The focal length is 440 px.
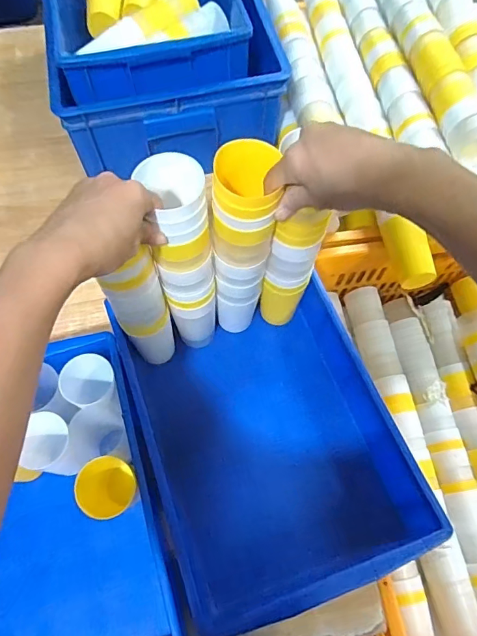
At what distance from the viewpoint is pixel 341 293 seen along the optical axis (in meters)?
0.830

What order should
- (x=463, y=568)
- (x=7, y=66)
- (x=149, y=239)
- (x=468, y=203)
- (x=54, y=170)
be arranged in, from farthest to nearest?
1. (x=7, y=66)
2. (x=54, y=170)
3. (x=463, y=568)
4. (x=149, y=239)
5. (x=468, y=203)

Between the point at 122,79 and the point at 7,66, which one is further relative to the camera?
the point at 7,66

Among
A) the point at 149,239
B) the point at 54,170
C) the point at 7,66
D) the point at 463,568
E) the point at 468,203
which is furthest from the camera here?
the point at 7,66

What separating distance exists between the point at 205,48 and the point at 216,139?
0.399ft

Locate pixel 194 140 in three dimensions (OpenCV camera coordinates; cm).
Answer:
(-7.1, -27.7, 71.3)

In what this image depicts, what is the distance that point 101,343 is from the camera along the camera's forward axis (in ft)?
1.744

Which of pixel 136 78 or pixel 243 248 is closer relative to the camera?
pixel 243 248

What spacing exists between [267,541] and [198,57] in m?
0.660

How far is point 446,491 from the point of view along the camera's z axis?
67.3 centimetres

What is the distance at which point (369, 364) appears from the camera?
782 millimetres

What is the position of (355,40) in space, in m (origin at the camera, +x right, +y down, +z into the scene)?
(0.220, -0.518, 0.868)

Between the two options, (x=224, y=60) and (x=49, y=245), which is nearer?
(x=49, y=245)

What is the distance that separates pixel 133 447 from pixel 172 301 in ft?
0.574

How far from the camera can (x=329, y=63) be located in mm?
857

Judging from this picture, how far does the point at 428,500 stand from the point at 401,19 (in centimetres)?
80.2

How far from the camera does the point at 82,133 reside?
67.1cm

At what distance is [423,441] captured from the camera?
2.319 feet

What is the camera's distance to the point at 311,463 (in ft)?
1.866

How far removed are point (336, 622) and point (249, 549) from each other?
0.130 meters

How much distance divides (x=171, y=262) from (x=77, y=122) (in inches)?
13.62

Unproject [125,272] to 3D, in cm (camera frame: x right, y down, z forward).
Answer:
(-11.1, -4.3, 43.1)

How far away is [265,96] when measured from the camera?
0.679 m
